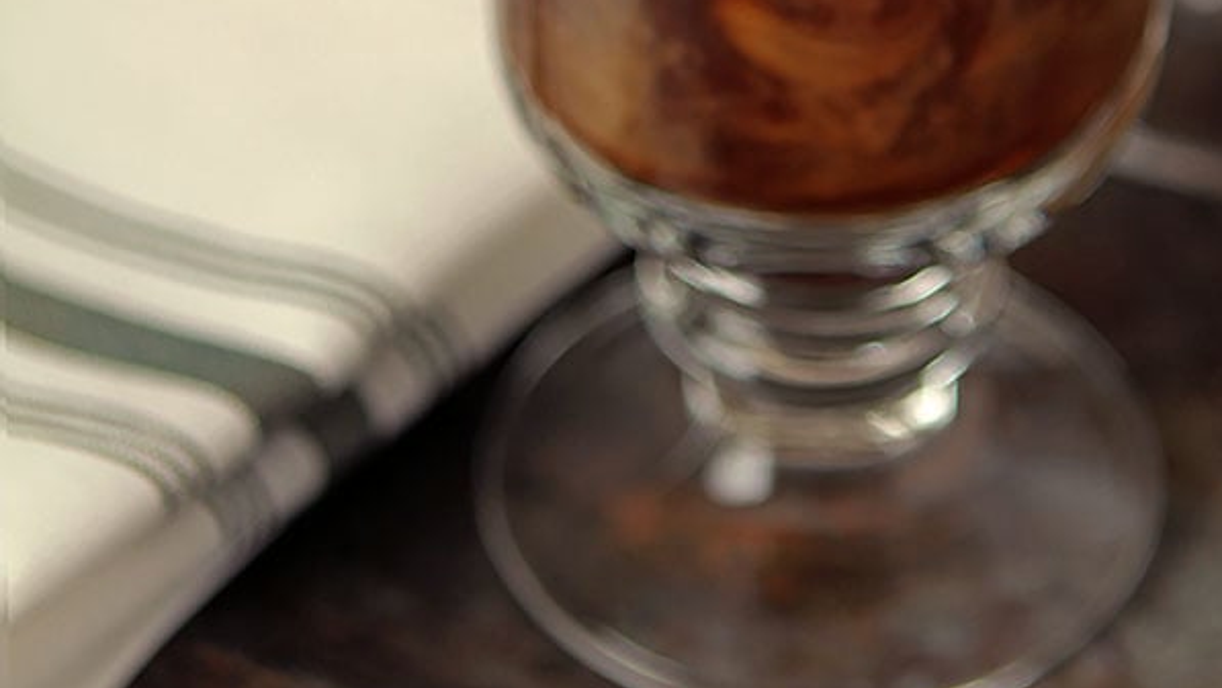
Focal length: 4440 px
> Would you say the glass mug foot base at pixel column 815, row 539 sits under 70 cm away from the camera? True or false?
true
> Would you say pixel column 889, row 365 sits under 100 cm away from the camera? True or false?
true
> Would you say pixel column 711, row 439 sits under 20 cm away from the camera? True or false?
false
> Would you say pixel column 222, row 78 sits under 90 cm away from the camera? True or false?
true
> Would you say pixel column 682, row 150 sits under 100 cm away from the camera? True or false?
true
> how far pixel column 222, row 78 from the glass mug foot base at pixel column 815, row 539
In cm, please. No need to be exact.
The distance is about 8 cm.
